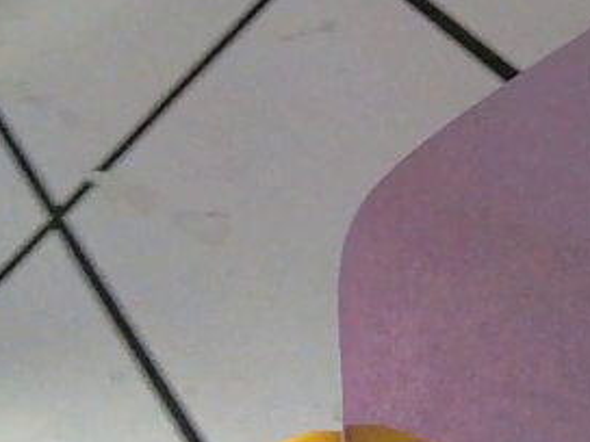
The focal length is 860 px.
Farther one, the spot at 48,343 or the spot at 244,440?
The spot at 48,343.

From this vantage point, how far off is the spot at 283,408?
Around 17.5 centimeters.

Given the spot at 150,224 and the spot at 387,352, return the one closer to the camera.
The spot at 387,352.

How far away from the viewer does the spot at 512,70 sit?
Around 17.4 centimeters.

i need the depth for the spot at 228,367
Around 18.4 centimeters.

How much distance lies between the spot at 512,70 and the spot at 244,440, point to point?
Around 9.3 centimeters.

